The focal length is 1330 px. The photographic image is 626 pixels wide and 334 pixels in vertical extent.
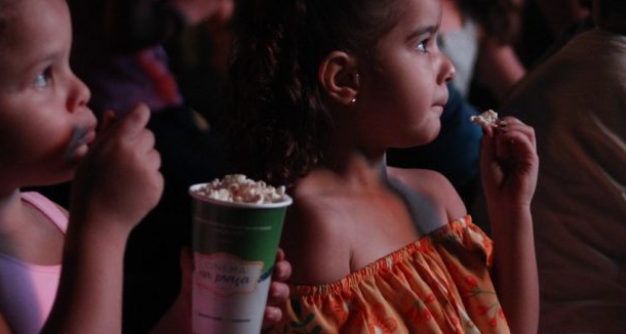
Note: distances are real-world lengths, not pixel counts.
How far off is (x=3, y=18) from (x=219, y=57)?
3.19 m

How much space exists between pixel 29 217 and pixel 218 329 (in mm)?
313

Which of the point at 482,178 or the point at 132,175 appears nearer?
the point at 132,175

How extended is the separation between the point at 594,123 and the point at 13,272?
3.65 ft

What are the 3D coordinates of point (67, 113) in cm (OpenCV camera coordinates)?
(-29, -6, 159)

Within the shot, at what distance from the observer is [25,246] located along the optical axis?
1.67 meters

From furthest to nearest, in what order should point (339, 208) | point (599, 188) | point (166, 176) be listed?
point (166, 176), point (599, 188), point (339, 208)

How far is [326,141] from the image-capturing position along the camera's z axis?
1981 mm

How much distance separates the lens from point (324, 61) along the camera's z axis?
1939mm

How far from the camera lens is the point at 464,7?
4.57m

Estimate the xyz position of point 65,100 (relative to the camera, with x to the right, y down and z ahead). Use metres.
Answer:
(-0.29, -0.08, 1.59)

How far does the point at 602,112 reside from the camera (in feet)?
7.55

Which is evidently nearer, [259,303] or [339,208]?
[259,303]

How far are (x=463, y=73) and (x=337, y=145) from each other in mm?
2778

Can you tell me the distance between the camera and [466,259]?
6.66 feet

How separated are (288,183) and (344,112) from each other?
14cm

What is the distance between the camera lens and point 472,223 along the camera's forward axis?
2125 millimetres

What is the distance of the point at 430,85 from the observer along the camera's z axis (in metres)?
1.96

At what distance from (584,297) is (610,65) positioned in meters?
0.41

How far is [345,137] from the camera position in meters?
1.99

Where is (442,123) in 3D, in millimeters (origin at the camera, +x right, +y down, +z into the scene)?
(351, -118, 3595)

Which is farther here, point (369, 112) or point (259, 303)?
point (369, 112)

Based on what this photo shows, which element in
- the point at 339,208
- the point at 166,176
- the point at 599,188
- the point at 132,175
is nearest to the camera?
the point at 132,175
